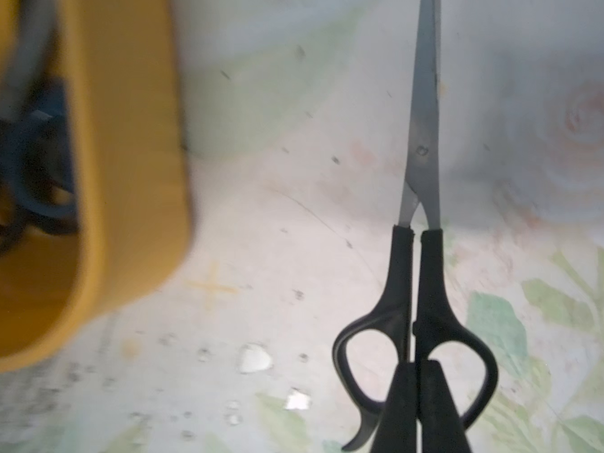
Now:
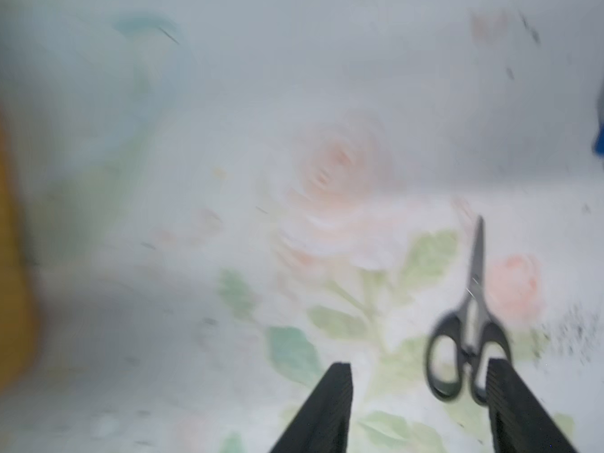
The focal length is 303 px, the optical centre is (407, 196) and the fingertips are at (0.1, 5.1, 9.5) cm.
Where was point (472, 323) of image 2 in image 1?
out of view
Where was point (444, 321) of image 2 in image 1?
out of view
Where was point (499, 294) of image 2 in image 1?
out of view
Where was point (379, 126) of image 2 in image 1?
out of view
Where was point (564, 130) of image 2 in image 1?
out of view
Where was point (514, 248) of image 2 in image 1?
out of view
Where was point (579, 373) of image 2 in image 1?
out of view
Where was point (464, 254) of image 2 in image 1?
out of view
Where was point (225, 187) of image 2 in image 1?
[444, 108]
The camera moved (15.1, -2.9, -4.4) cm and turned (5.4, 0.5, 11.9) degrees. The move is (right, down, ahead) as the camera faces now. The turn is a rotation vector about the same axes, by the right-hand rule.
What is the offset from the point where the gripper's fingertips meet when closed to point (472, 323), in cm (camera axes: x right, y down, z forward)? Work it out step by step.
Match in image 1: out of view, so can't triangulate
Depth by eye ≈ 21.4 cm
Right of the camera ≈ 4.6 cm
Down from the camera ≈ 8.4 cm
From the fingertips = (right, down, depth) − fingertips = (4.6, 8.4, 21.4) − (0.1, 5.1, 9.5) = (4.5, 3.3, 11.9) cm
Between the fingers? no
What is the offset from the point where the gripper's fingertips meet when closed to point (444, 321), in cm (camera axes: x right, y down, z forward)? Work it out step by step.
Match in image 1: out of view, so can't triangulate
Depth by eye ≈ 21.5 cm
Right of the camera ≈ 2.6 cm
Down from the camera ≈ 8.3 cm
From the fingertips = (right, down, depth) − fingertips = (2.6, 8.3, 21.5) − (0.1, 5.1, 9.5) = (2.5, 3.2, 12.0) cm
Between the fingers? no
